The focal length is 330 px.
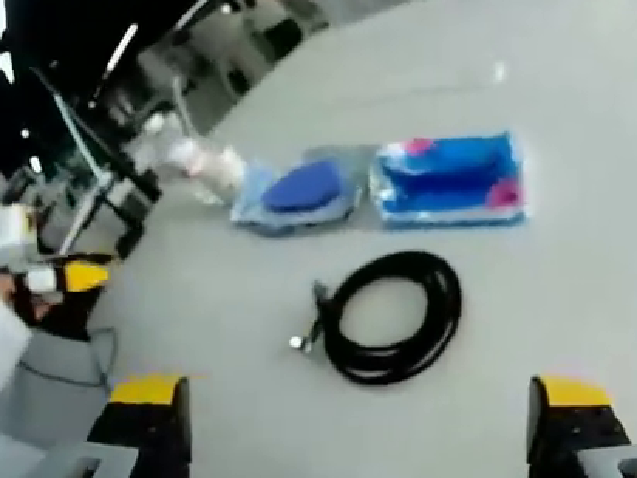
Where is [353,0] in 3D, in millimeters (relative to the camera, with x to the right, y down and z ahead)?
(102, -840, 932)

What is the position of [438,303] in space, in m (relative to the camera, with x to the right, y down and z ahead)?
(0.080, 0.044, 0.207)

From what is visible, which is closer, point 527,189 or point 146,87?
point 527,189

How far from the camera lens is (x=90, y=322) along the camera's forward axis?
0.613m

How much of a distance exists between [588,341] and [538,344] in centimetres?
3.3

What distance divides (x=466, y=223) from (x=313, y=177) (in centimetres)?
19.6

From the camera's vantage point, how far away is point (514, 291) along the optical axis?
0.622ft

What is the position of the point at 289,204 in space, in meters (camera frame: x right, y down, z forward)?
(-0.033, -0.039, 0.373)

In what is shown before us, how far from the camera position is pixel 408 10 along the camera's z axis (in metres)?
0.703

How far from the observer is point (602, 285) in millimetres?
151

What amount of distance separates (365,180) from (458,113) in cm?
14.0

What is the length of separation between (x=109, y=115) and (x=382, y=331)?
516.4 centimetres

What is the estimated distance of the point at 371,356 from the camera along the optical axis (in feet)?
0.695

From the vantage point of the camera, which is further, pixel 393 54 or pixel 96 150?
pixel 96 150

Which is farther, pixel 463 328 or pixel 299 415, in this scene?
pixel 299 415

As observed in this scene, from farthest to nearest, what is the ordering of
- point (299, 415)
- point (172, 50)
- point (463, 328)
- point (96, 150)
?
point (172, 50) → point (96, 150) → point (299, 415) → point (463, 328)

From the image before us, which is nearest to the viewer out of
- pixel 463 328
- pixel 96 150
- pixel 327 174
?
pixel 463 328

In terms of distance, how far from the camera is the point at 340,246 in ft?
1.006

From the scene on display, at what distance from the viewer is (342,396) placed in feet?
0.708

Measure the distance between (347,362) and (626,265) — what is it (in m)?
0.210

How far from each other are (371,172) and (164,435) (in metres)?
0.268

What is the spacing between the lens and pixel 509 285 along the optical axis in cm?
19.4

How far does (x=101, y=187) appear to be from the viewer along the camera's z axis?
0.643 meters
